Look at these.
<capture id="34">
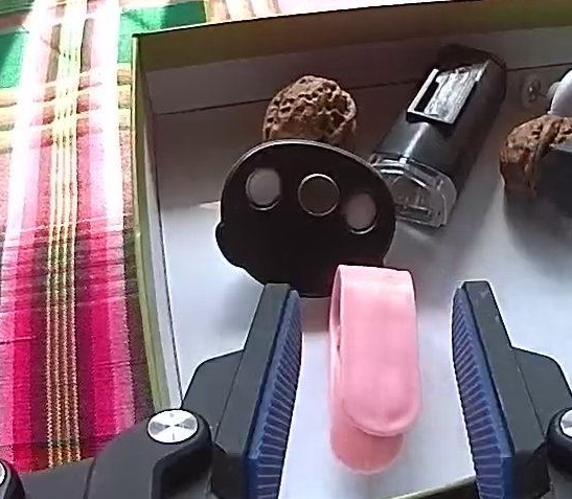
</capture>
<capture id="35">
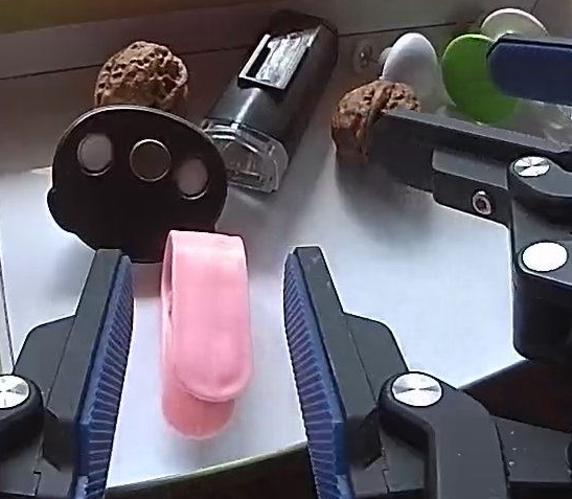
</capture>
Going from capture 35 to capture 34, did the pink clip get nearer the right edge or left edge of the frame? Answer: Right edge.
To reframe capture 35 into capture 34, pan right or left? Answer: Left.
